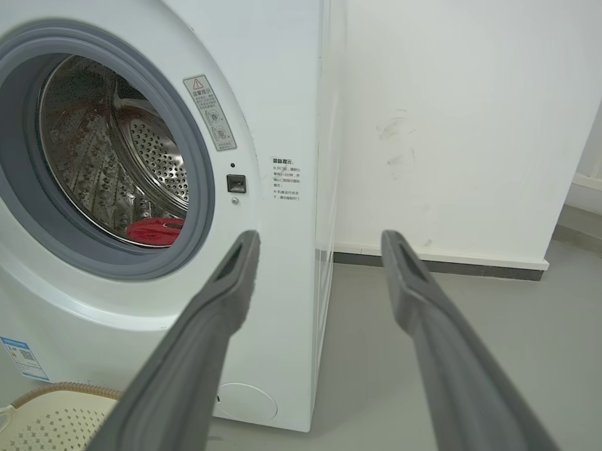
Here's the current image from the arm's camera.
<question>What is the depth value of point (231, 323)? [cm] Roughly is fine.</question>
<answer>9</answer>
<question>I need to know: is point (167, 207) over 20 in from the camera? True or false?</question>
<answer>True.</answer>
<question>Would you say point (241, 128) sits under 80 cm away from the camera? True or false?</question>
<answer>True.</answer>
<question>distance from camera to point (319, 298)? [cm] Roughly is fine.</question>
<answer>50</answer>
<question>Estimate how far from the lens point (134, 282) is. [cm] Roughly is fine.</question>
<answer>49</answer>
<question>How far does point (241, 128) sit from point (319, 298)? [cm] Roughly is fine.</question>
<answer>29</answer>
